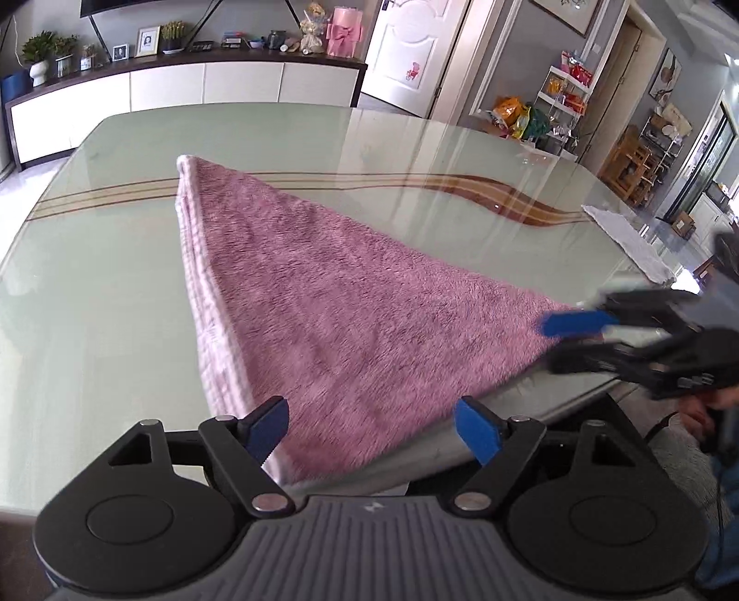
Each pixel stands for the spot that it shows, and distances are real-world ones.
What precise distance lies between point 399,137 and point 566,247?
0.323 meters

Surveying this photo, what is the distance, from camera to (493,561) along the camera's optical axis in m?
0.045

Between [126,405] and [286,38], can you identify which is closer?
[126,405]

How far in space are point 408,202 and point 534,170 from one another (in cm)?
45.5

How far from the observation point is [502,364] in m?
0.229

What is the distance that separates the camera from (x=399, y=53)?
6.820 feet

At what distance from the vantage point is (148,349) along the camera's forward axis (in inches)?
7.42

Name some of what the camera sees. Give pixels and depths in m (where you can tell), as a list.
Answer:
- pink towel [332, 314]: 0.221 m
- glass-topped table [415, 153]

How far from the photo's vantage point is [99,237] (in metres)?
0.233

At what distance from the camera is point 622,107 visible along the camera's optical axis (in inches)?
95.99

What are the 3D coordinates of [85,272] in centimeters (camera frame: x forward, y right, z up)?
(20.7, -23.0, 3.8)

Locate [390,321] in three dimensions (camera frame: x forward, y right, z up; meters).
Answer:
(0.229, 0.011, -0.001)

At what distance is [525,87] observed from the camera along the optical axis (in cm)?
193.3

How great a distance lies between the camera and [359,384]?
0.195m

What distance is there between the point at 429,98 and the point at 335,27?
109.9 cm

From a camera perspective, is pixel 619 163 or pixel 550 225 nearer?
pixel 550 225

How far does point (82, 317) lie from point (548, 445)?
0.275 metres

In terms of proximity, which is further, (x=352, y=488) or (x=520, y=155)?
(x=520, y=155)
